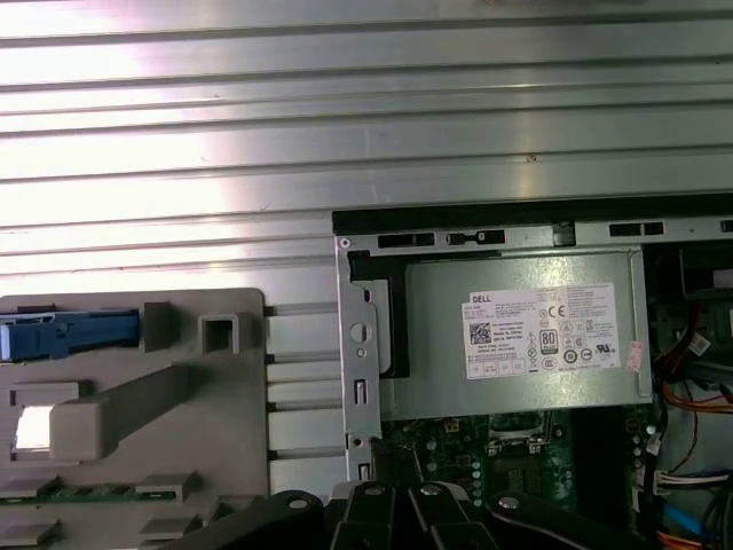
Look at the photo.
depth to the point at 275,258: 37.8 centimetres.
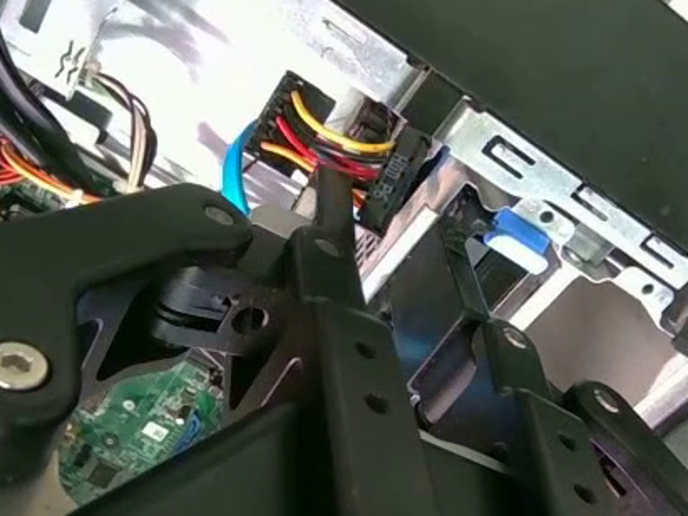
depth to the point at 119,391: 38.3 centimetres.
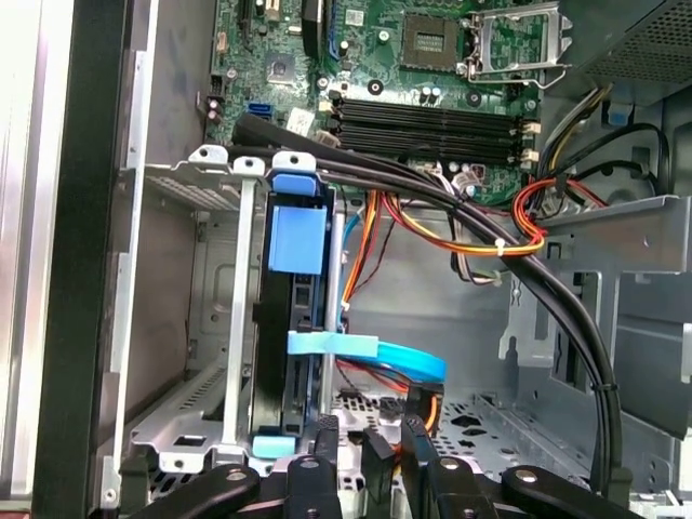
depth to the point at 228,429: 17.3 centimetres.
